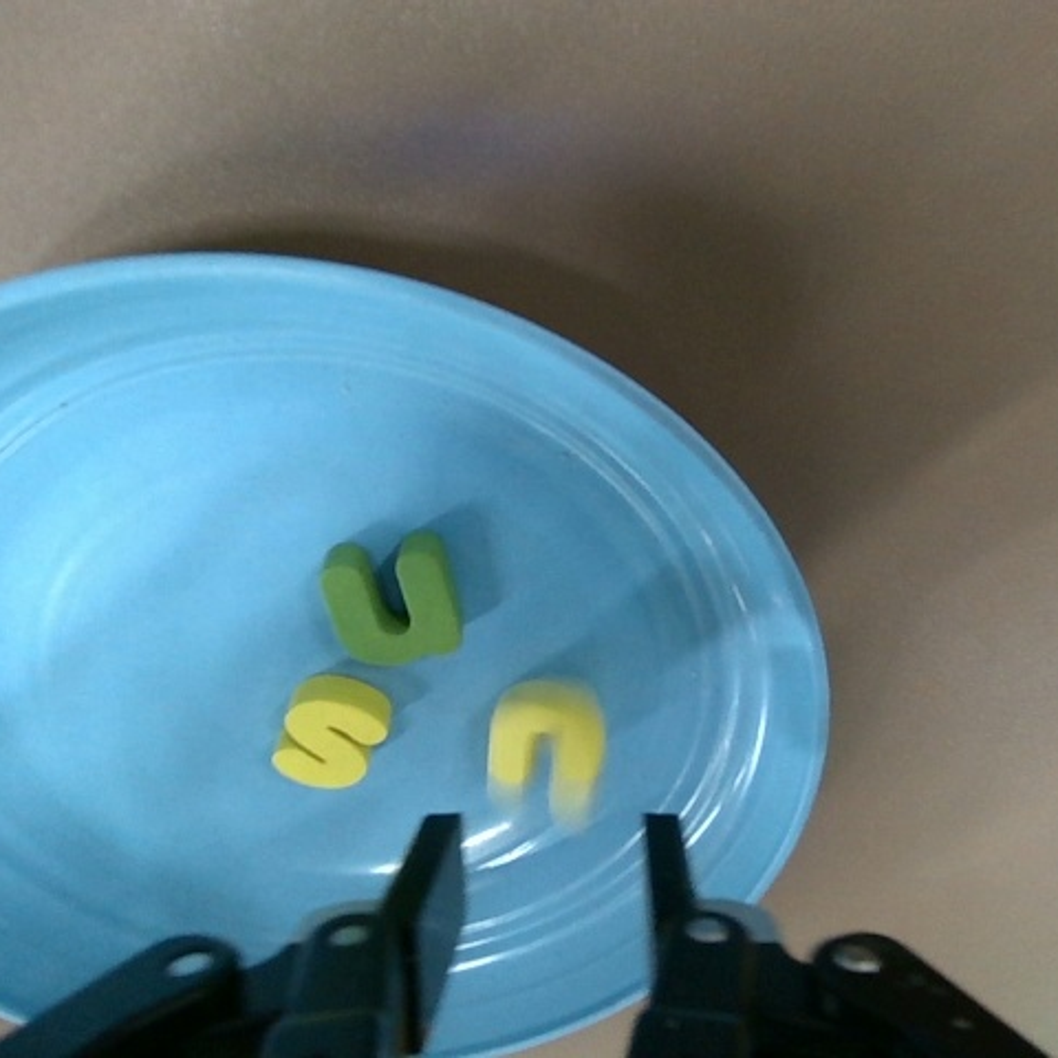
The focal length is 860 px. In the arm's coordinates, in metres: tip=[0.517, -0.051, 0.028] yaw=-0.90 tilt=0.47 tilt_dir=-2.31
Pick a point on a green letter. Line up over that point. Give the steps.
Green letter: at (428, 607)
Going straight down, the gripper lands at: (546, 769)
Gap right in the image ≈ -0.020 m
Gap up in the image ≈ 0.046 m
Image right, in the arm's axes = (cos(yaw), sin(yaw)) = (cos(-0.90), sin(-0.90)) = (0.622, -0.783)
Image up, in the arm's axes = (-sin(yaw), cos(yaw)) = (0.783, 0.622)
Move = gap right × image right + gap up × image up = -0.020 × (0.622, -0.783) + 0.046 × (0.783, 0.622) = (0.024, 0.044) m
Goal = tip + move = (0.517, -0.051) + (0.024, 0.044) = (0.541, -0.007) m
Length of the move = √(0.024² + 0.044²) = 0.050 m
Lined up already (within 0.02 m)? 0.050 ≥ 0.02, so no
